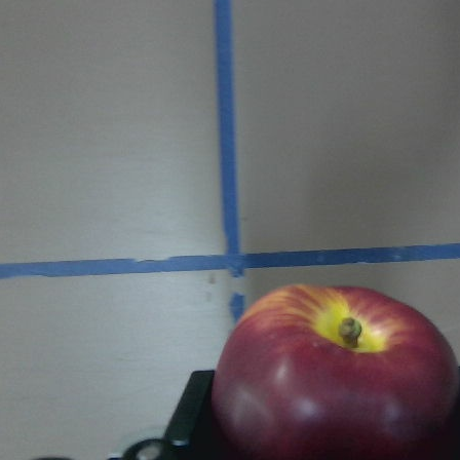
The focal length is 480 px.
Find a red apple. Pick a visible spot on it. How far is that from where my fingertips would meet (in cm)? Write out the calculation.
Where the fingertips would meet: at (333, 386), depth ≈ 16.0 cm
Red apple: at (331, 373), depth ≈ 13.1 cm
Ahead = object depth - fingertip depth = 13.1 - 16.0 = -2.9 cm
Right of the fingertips ≈ -0.3 cm
Down from the fingertips ≈ -1.4 cm
Straight-line distance = sqrt(ahead^2 + right^2 + down^2) = sqrt((-2.9)^2 + (-0.3)^2 + (-1.4)^2) = 3.2 cm
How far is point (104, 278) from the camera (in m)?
0.31
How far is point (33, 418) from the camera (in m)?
0.32
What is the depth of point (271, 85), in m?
0.28
